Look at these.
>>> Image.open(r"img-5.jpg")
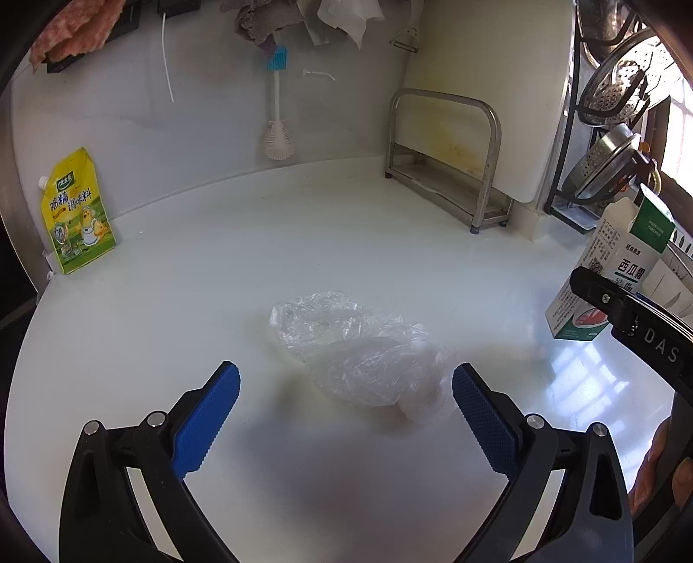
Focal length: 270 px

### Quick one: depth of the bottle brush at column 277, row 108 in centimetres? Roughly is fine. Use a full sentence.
Seen from the camera, the bottle brush at column 277, row 108 lies at a depth of 31 cm.

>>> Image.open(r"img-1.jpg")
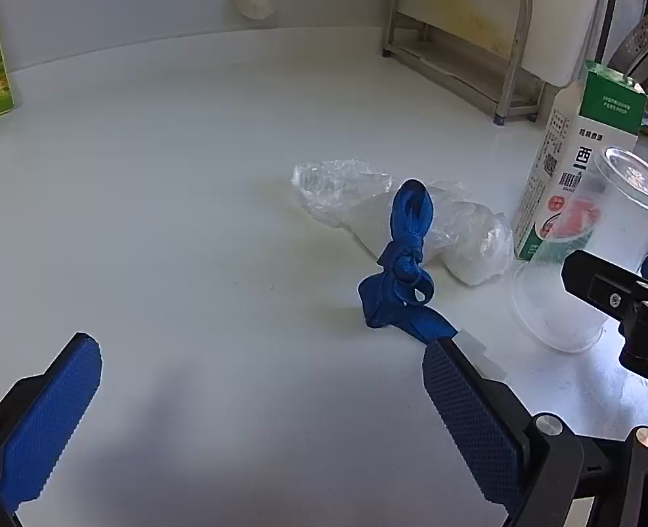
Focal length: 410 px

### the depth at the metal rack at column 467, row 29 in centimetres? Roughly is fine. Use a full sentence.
Along the camera's viewing axis, the metal rack at column 467, row 29 is 38 cm out.

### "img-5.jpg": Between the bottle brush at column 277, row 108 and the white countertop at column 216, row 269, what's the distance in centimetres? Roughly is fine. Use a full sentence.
The real-world distance between the bottle brush at column 277, row 108 and the white countertop at column 216, row 269 is approximately 25 cm.

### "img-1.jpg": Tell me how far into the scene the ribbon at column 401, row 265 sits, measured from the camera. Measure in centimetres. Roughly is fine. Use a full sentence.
The ribbon at column 401, row 265 lies at roughly 17 cm from the camera.

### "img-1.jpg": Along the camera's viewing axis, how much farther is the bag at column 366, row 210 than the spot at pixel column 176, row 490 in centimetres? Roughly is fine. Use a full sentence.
The camera's distance to the bag at column 366, row 210 is greater than its distance to the spot at pixel column 176, row 490 by 10 cm.

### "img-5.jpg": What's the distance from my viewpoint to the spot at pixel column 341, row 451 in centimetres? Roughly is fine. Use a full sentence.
The spot at pixel column 341, row 451 sits 13 cm from the camera.

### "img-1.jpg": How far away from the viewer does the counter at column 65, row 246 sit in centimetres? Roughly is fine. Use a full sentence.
Looking through the camera, the counter at column 65, row 246 is about 20 cm away.

